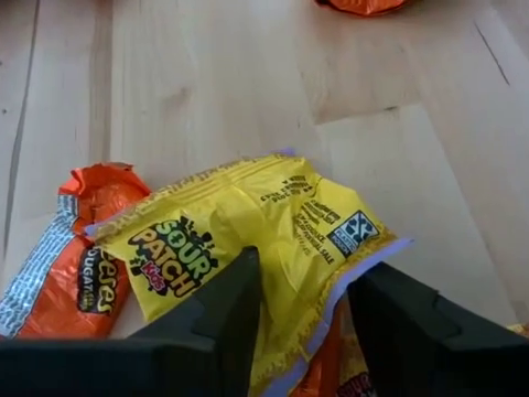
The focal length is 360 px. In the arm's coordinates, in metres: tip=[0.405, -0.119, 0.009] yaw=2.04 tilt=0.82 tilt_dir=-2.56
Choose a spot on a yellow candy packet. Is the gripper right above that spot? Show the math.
Yellow candy packet: pixel (260, 202)
Going straight down, the gripper lands at: (305, 264)
Offset right in the picture ≈ -0.012 m
Offset up in the picture ≈ 0.015 m
Picture right, in the arm's axes = (cos(yaw), sin(yaw)) = (cos(2.04), sin(2.04)) = (-0.452, 0.892)
Picture up, in the arm's axes = (-sin(yaw), cos(yaw)) = (-0.892, -0.452)
Move = offset right × picture right + offset up × picture up = -0.012 × (-0.452, 0.892) + 0.015 × (-0.892, -0.452) = (-0.008, -0.017) m
Target = tip + move = (0.405, -0.119) + (-0.008, -0.017) = (0.397, -0.136) m
Length of the move = √((-0.008)² + (-0.017)²) = 0.019 m
Lined up (within 0.02 m)? 0.019 < 0.02, so yes
